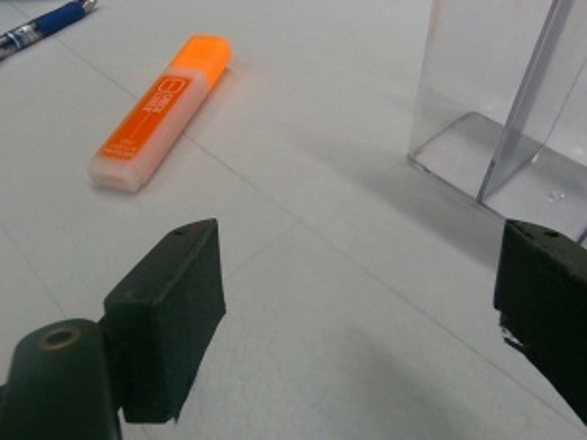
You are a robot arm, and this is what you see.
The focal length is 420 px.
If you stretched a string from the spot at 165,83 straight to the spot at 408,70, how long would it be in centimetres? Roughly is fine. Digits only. 14
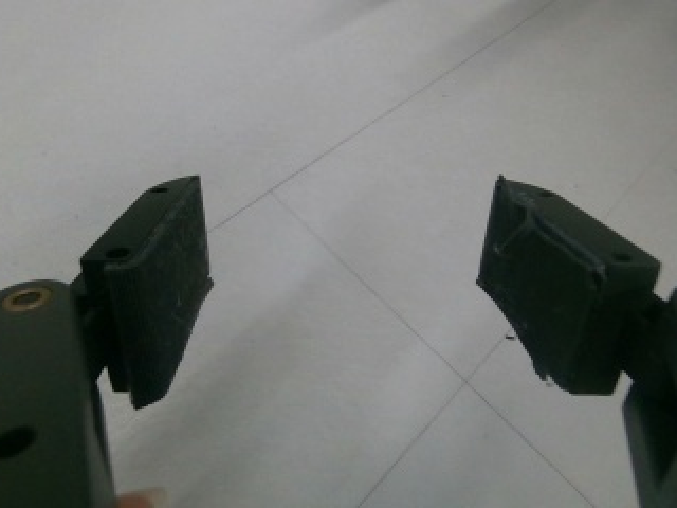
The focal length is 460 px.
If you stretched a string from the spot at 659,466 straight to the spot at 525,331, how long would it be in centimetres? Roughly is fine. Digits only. 3
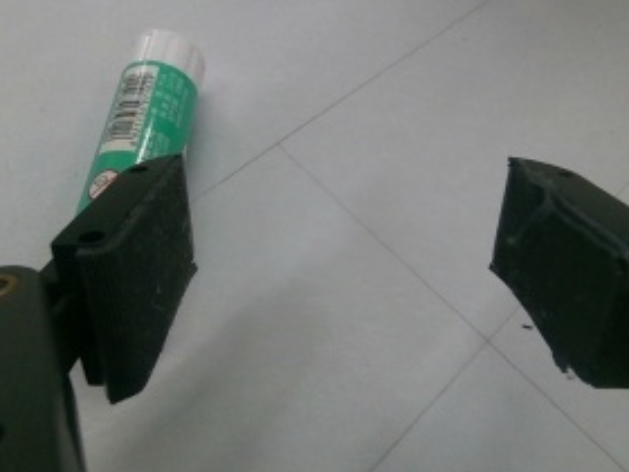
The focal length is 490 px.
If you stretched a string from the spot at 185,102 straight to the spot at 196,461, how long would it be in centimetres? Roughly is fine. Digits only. 10
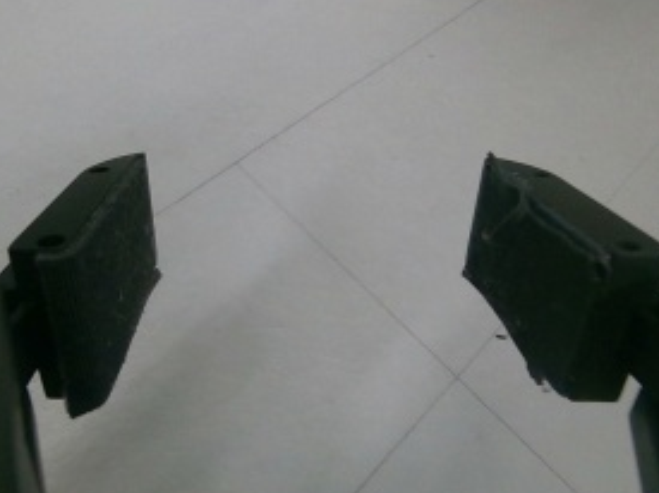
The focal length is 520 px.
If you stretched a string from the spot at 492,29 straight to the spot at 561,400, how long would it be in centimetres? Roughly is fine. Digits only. 15
